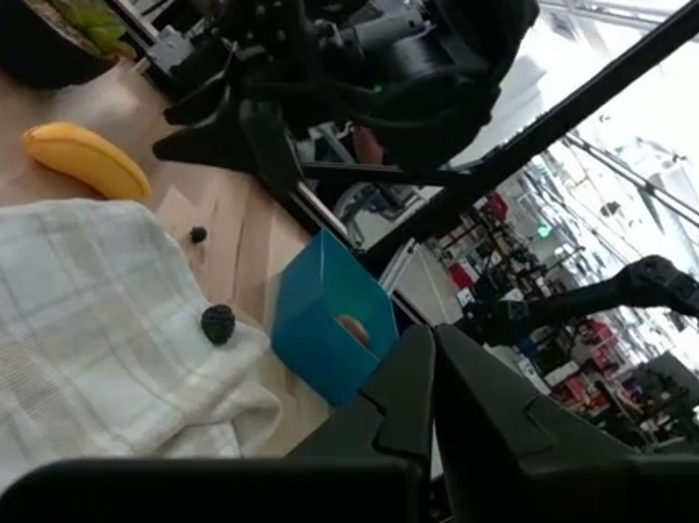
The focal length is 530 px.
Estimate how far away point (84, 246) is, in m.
0.300
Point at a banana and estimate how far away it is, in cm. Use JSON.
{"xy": [66, 146], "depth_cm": 37.4}
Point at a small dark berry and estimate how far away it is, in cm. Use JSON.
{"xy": [219, 318], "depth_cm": 36.8}
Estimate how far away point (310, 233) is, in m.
0.828
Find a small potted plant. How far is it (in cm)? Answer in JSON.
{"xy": [48, 27], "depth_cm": 39.2}
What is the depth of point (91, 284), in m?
0.294
